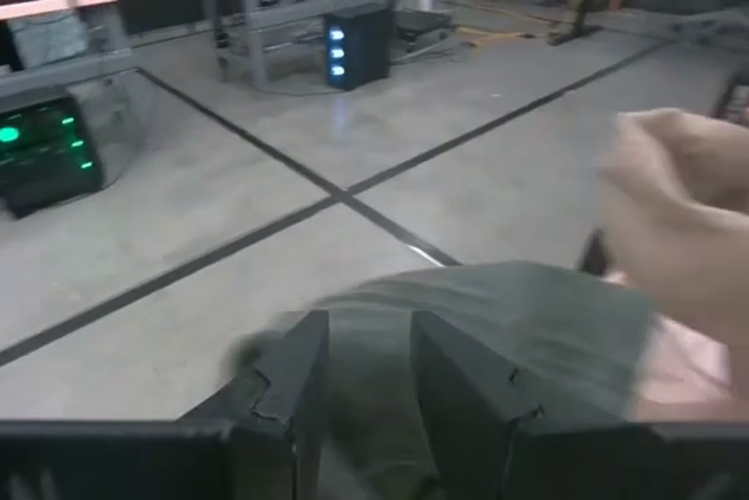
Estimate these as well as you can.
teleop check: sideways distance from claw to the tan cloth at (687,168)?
I'd say 0.229 meters right.
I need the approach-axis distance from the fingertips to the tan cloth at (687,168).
The tan cloth at (687,168): 0.206 meters.
